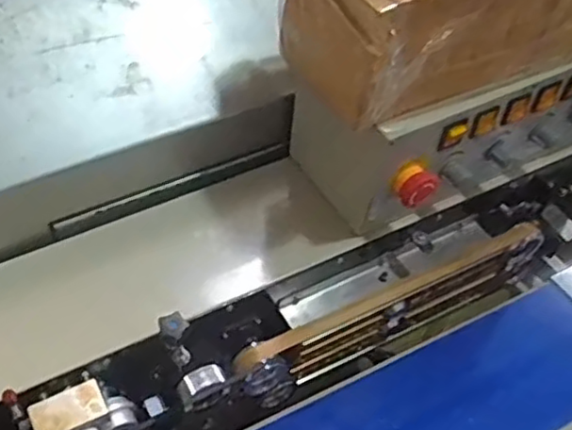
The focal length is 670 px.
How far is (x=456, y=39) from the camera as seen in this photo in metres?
0.554

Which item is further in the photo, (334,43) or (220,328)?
(220,328)

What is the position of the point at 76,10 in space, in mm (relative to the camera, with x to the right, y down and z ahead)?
(-201, -195, 628)

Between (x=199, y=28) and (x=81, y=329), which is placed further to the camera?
(x=81, y=329)

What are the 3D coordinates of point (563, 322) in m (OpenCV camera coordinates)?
(0.291, 0.114, 0.757)

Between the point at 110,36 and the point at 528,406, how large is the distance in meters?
0.560

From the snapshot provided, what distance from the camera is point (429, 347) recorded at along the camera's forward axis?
742 millimetres

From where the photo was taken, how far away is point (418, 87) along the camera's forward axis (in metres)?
0.563

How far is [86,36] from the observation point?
24.57 inches

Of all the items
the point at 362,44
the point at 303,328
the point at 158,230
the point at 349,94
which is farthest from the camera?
the point at 158,230

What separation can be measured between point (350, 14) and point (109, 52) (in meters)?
0.247

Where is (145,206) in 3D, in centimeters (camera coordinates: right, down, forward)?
(-15.0, -0.9, 70.3)

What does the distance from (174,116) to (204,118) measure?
0.029 metres

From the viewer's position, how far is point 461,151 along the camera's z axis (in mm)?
655

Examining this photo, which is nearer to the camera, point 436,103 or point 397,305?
point 436,103

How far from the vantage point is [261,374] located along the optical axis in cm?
63.8

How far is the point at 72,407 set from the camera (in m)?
0.545

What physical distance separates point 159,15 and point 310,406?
42.3 cm

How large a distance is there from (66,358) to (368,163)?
0.408 m

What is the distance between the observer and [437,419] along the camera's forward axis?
0.712 meters

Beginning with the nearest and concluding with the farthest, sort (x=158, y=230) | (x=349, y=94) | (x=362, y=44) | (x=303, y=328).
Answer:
1. (x=362, y=44)
2. (x=349, y=94)
3. (x=303, y=328)
4. (x=158, y=230)

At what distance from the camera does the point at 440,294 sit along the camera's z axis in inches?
29.05

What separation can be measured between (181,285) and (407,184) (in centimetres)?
26.4
